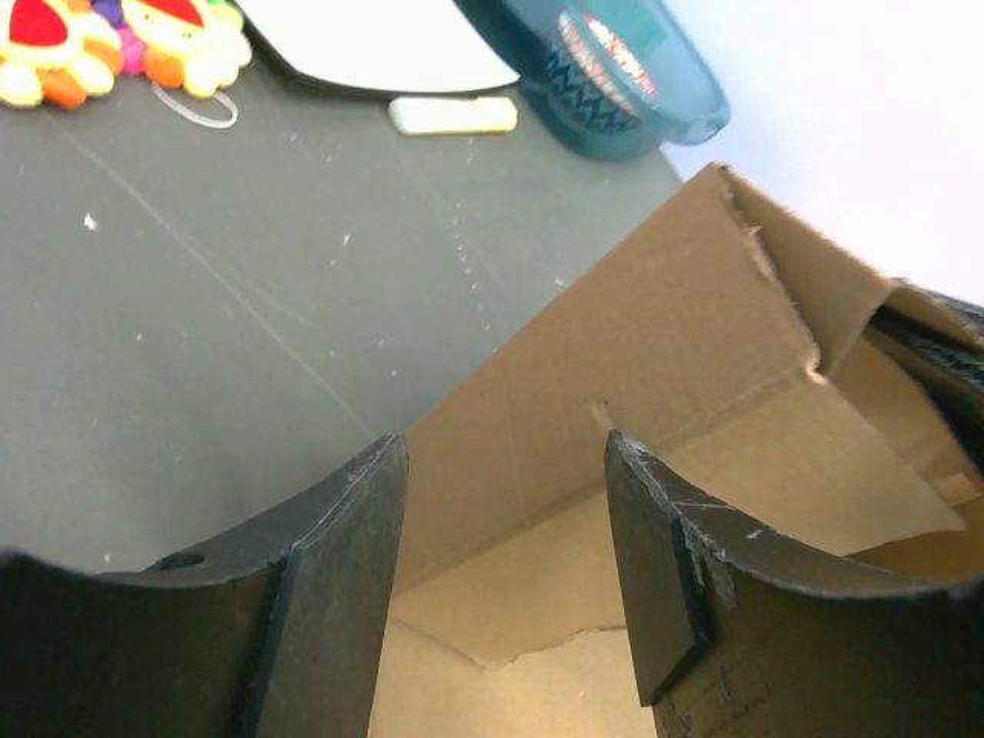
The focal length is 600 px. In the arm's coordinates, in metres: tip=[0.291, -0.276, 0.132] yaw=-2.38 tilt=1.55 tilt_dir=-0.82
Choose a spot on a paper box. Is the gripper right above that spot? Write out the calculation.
Paper box: at (712, 342)
Going straight down, the gripper lands at: (318, 576)
Gap right in the picture: about 0.025 m
Gap up in the picture: about 0.015 m
Picture right, in the arm's axes = (cos(yaw), sin(yaw)) = (cos(-2.38), sin(-2.38)) = (-0.724, -0.690)
Picture up, in the arm's axes = (-sin(yaw), cos(yaw)) = (0.690, -0.724)
Move = gap right * picture right + gap up * picture up = 0.025 * (-0.724, -0.690) + 0.015 * (0.690, -0.724) = (-0.008, -0.028) m
New position = tip + move = (0.291, -0.276) + (-0.008, -0.028) = (0.283, -0.304) m
Length of the move = sqrt((-0.008)^2 + (-0.028)^2) = 0.029 m
Lined up (within 0.02 m)? 0.029 >= 0.02, so no
